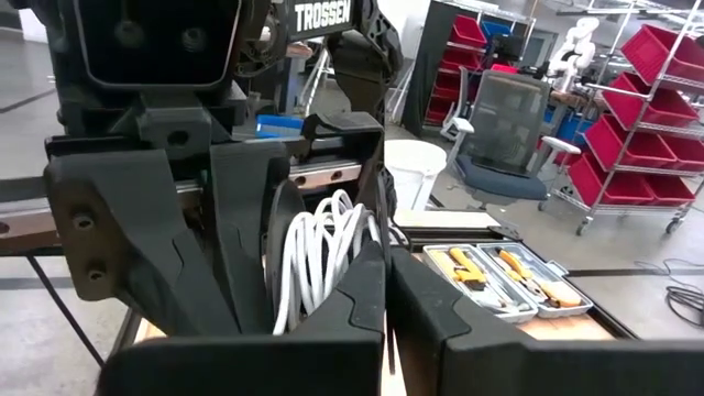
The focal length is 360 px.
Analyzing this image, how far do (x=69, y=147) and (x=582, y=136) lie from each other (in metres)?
3.55

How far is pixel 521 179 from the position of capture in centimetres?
213.7

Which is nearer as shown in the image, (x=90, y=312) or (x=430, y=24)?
(x=90, y=312)

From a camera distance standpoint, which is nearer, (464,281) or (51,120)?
(464,281)

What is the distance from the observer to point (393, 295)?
87mm

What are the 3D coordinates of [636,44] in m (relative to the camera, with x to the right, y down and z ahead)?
(2.049, -1.127, 2.555)

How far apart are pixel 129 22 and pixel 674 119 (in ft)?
11.53

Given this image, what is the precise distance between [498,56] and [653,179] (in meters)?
2.17

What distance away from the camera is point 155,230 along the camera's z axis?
0.330ft

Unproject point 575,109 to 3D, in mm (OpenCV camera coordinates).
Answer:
(1982, -808, 3150)

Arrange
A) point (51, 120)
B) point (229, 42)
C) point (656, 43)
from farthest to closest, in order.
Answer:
point (51, 120) > point (656, 43) > point (229, 42)

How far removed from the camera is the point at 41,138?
2577mm

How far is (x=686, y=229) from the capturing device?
337.0 centimetres

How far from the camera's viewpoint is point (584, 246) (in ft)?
8.72

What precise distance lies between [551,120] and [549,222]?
0.95 m

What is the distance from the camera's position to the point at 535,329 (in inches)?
22.38

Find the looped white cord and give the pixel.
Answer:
[319,259]

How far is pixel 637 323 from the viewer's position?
194.2 cm
